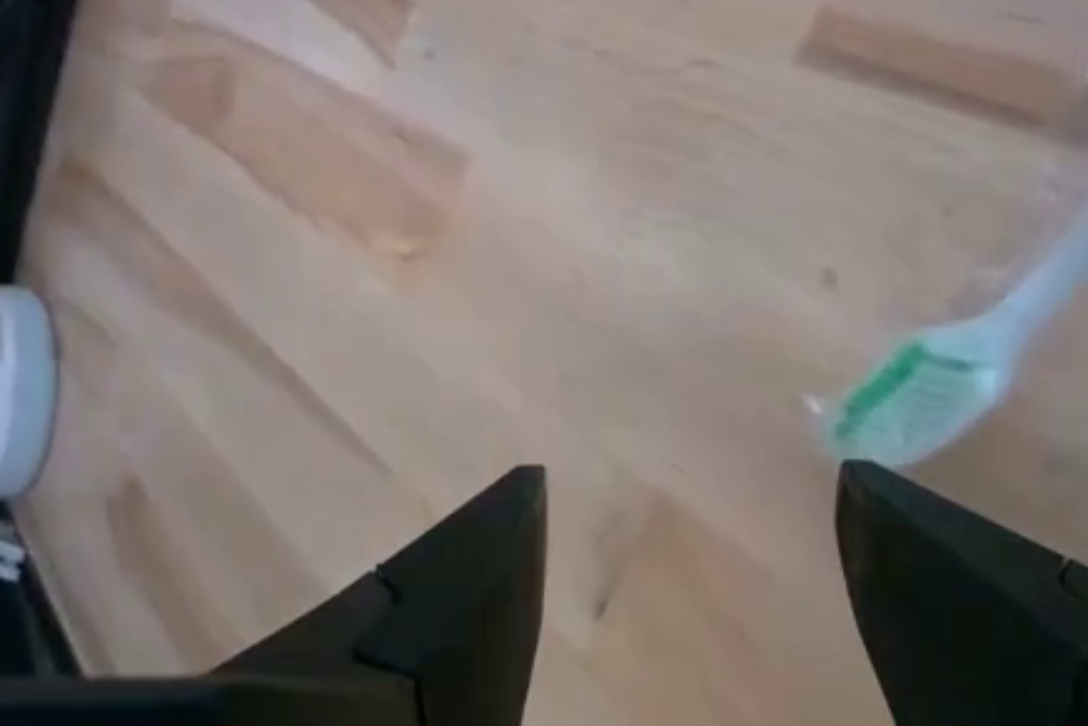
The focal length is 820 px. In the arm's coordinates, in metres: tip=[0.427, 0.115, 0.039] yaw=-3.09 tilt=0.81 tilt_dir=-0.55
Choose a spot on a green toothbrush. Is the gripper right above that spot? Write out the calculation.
Green toothbrush: at (937, 387)
Where the gripper would land: (854, 487)
Error right in the picture: about 0.015 m
Error up in the picture: about 0.016 m
Picture right, in the arm's axes = (cos(yaw), sin(yaw)) = (cos(-3.09), sin(-3.09)) = (-0.999, -0.052)
Picture up, in the arm's axes = (-sin(yaw), cos(yaw)) = (0.052, -0.999)
Move = error right * picture right + error up * picture up = 0.015 * (-0.999, -0.052) + 0.016 * (0.052, -0.999) = (-0.014, -0.017) m
Goal = tip + move = (0.427, 0.115) + (-0.014, -0.017) = (0.413, 0.098) m
Length of the move = sqrt((-0.014)^2 + (-0.017)^2) = 0.022 m
Lined up (within 0.02 m)? 0.022 >= 0.02, so no
